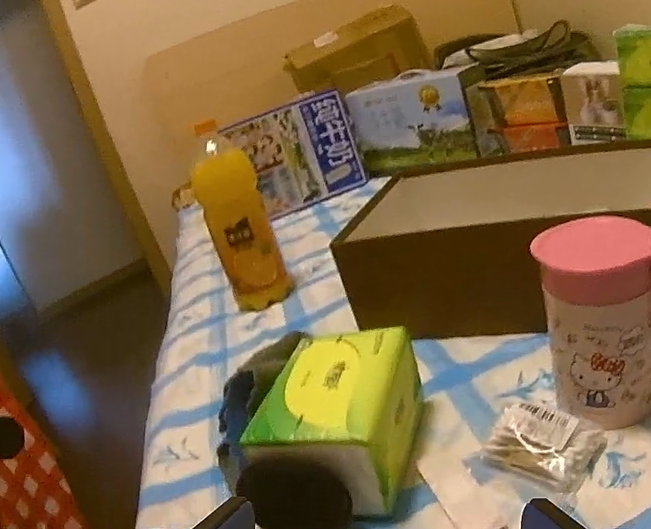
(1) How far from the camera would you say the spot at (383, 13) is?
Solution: 1751mm
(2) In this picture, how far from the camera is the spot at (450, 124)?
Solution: 1089mm
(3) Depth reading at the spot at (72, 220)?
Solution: 3000mm
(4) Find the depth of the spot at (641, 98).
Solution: 697mm
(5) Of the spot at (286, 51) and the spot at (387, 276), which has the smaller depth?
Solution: the spot at (387, 276)
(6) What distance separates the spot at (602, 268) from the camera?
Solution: 323mm
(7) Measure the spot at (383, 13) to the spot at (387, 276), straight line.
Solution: 1478mm
